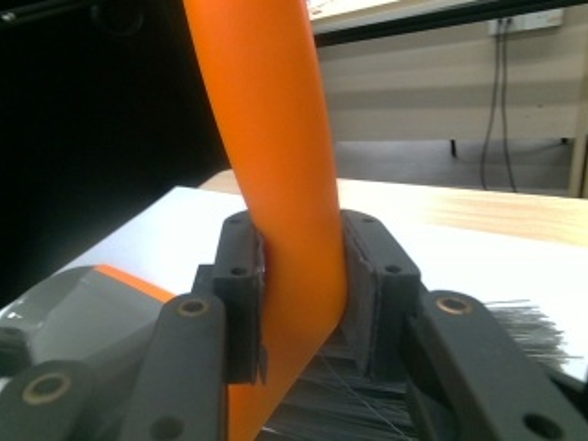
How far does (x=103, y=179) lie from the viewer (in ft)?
4.127

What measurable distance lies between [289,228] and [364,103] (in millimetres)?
1559

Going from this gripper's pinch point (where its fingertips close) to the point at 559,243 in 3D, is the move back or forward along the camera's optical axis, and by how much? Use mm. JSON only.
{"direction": "forward", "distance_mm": 248}

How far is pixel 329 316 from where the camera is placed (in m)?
0.090

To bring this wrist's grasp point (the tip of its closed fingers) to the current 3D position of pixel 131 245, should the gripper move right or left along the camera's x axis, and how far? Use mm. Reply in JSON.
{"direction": "left", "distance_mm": 212}

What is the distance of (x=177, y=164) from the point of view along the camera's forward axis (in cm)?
146.9

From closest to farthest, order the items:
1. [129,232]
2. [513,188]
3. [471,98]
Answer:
[129,232], [471,98], [513,188]

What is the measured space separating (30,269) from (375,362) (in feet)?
4.324

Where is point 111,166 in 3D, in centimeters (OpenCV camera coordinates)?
(-60.4, -17.9, 127.1)

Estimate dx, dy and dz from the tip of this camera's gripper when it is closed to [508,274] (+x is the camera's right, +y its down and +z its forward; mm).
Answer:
(163, 35, 206)

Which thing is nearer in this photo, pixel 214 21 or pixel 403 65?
pixel 214 21

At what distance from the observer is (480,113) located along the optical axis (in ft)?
4.431

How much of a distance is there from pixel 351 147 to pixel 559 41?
1.108 m

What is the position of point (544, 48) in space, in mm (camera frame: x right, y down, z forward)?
(705, -486, 1180)

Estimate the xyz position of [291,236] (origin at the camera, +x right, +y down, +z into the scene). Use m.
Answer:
(-0.001, 0.003, 0.086)

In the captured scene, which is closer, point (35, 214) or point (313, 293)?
point (313, 293)

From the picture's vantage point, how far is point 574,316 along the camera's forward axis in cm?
27.5

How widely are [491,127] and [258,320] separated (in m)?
1.472

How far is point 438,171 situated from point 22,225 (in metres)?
1.563

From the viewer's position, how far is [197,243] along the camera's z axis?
0.468 meters

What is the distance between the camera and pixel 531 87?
1.248 meters

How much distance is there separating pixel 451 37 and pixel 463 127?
297mm

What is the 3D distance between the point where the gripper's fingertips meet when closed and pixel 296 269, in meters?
0.025

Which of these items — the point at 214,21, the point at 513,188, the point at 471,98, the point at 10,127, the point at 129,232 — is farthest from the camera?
the point at 513,188

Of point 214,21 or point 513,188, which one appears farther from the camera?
point 513,188

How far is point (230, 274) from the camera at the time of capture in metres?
0.070

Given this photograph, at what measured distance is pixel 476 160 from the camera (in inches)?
68.51
